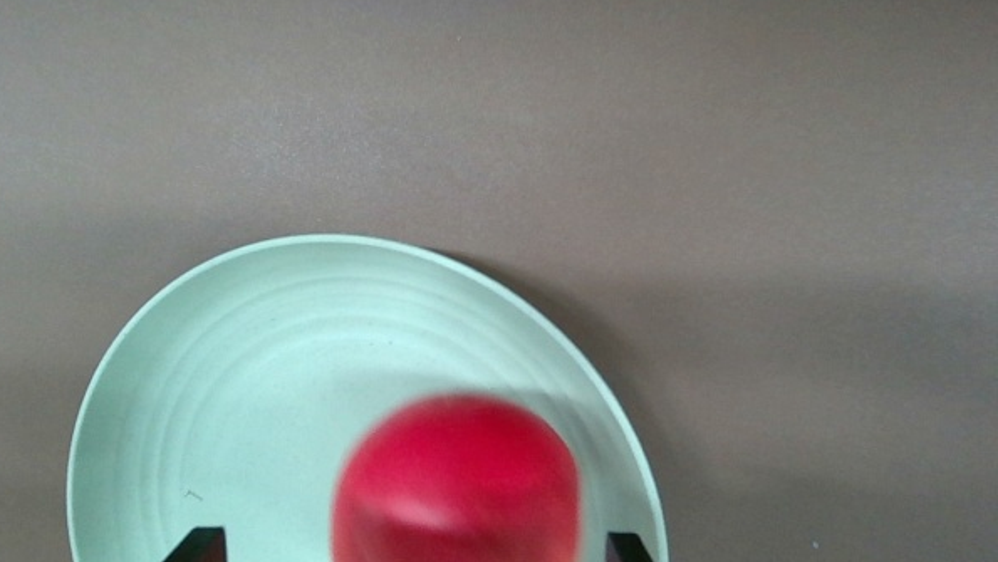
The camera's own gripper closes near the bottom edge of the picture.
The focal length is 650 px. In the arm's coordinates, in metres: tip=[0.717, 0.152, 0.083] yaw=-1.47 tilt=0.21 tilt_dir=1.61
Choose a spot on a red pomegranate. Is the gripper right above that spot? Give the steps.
Red pomegranate: at (457, 529)
Where the gripper would land: (444, 508)
Gap right in the picture ≈ 0.004 m
Gap up in the picture ≈ -0.005 m
Picture right, in the arm's axes = (cos(yaw), sin(yaw)) = (cos(-1.47), sin(-1.47)) = (0.101, -0.995)
Picture up, in the arm's axes = (-sin(yaw), cos(yaw)) = (0.995, 0.101)
Move = gap right × picture right + gap up × picture up = 0.004 × (0.101, -0.995) + (-0.005) × (0.995, 0.101) = (-0.005, -0.004) m
New position = tip + move = (0.717, 0.152) + (-0.005, -0.004) = (0.712, 0.148) m
Distance to move = √((-0.005)² + (-0.004)²) = 0.006 m
Lined up (within 0.02 m)? 0.006 < 0.02, so yes
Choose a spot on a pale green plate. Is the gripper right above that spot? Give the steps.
Pale green plate: at (260, 358)
Where the gripper would land: (444, 508)
Gap right in the picture ≈ -0.082 m
Gap up in the picture ≈ 0.033 m
Picture right, in the arm's axes = (cos(yaw), sin(yaw)) = (cos(-1.47), sin(-1.47)) = (0.101, -0.995)
Picture up, in the arm's axes = (-sin(yaw), cos(yaw)) = (0.995, 0.101)
Move = gap right × picture right + gap up × picture up = -0.082 × (0.101, -0.995) + 0.033 × (0.995, 0.101) = (0.025, 0.085) m
New position = tip + move = (0.717, 0.152) + (0.025, 0.085) = (0.742, 0.237) m
Distance to move = √(0.025² + 0.085²) = 0.089 m
Lined up (within 0.02 m)? 0.089 ≥ 0.02, so no
